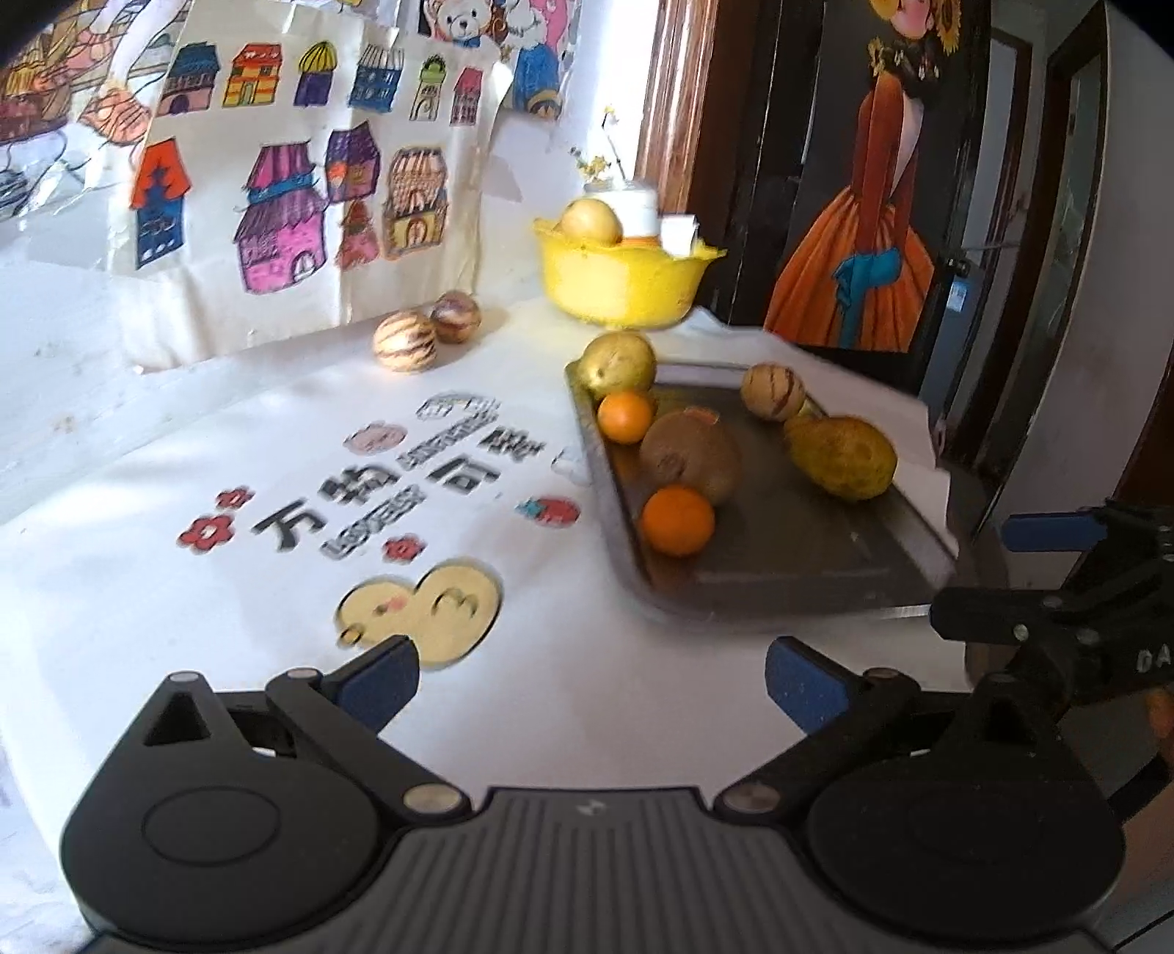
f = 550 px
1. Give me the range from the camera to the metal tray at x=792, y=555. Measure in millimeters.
~275 millimeters
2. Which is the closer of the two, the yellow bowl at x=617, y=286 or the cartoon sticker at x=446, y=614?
the cartoon sticker
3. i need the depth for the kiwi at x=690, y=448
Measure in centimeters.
~27.1 centimeters
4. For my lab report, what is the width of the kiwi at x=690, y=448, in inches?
~2.1 inches
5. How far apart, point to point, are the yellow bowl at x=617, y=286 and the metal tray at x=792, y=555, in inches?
~13.9 inches
